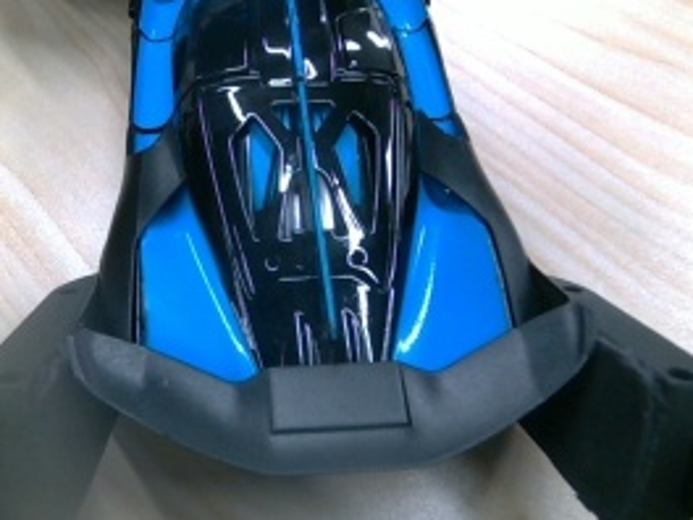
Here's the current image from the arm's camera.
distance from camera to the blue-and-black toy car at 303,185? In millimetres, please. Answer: About 76 millimetres.
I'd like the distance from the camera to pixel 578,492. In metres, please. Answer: About 0.078 metres.
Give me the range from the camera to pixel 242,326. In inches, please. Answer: About 2.7 inches.
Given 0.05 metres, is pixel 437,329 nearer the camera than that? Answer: No.
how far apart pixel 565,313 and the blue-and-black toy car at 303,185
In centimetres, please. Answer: About 3.7 centimetres.
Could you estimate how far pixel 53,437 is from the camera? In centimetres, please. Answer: About 6.2 centimetres.
